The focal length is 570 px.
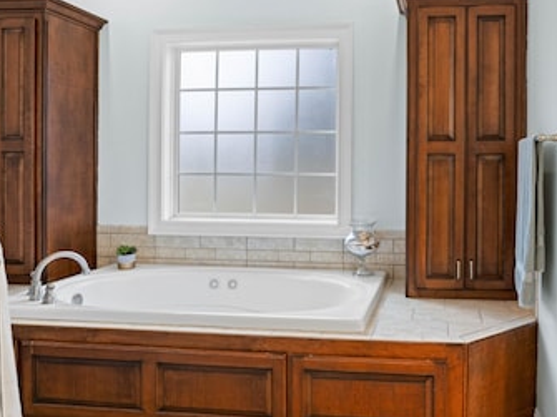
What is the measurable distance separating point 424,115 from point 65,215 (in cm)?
217

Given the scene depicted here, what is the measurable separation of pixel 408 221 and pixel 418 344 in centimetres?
84

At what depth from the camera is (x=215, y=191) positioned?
3.84 metres

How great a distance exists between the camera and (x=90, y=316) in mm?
2665

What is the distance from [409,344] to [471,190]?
3.08ft

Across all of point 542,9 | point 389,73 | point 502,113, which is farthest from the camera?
point 389,73

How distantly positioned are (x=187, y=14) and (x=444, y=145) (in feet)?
6.21

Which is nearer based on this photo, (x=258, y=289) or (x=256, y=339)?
(x=256, y=339)

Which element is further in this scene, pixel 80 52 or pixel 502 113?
pixel 80 52

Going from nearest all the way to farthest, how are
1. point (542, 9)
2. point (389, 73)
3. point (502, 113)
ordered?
point (542, 9) → point (502, 113) → point (389, 73)

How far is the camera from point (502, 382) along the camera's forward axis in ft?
7.64

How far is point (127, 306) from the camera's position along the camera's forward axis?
11.6 ft

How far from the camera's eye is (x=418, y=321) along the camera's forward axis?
2.47 metres

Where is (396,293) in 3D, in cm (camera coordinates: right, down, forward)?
(63, 45, 301)

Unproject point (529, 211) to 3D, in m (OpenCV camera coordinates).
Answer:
(1.02, 0.02, 2.19)

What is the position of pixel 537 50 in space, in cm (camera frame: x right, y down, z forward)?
(118, -72, 243)

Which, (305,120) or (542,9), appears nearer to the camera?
(542,9)

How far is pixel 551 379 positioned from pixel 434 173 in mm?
1117

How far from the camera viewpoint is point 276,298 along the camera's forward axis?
11.1 feet

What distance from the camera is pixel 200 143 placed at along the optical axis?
386 centimetres

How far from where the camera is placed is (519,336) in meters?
2.38

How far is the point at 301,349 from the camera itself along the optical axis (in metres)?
2.36

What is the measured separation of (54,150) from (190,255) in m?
0.98
